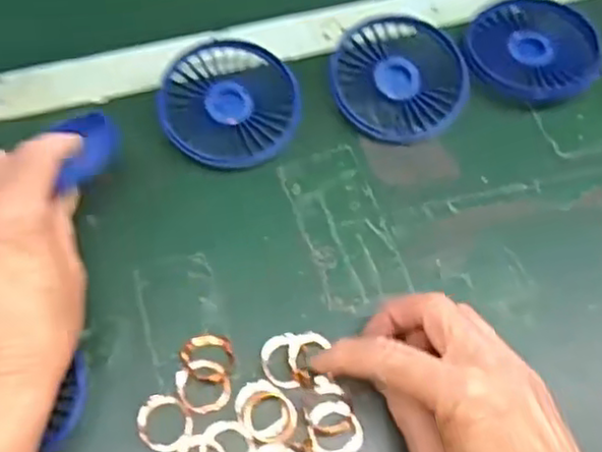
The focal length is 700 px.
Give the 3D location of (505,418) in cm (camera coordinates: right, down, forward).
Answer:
(9.1, 8.6, 31.7)

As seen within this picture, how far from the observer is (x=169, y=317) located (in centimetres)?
39.2

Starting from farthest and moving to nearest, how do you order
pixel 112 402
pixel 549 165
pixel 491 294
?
pixel 549 165 > pixel 491 294 > pixel 112 402

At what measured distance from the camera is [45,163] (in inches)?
13.21

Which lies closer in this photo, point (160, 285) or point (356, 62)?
point (160, 285)

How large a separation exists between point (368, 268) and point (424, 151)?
0.291 feet

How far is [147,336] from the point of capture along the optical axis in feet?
1.267

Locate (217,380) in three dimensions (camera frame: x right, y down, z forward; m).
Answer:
(-0.045, 0.082, 0.372)

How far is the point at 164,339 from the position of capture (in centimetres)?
38.7

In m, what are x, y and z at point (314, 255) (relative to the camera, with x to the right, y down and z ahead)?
(0.008, 0.017, 0.416)

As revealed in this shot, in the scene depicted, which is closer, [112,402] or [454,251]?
[112,402]

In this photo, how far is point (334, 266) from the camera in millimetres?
415

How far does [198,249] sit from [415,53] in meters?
0.193

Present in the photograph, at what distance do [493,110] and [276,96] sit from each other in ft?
0.464

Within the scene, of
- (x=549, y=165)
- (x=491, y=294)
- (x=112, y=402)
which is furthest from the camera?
(x=549, y=165)

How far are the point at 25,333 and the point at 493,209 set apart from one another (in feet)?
0.923

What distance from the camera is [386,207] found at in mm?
435

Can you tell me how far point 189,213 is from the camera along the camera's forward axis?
1.376 ft

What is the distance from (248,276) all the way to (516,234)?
0.162 m

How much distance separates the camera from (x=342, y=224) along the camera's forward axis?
1.398ft

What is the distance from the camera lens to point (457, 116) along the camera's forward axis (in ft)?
1.496

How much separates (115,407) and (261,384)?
0.079 metres
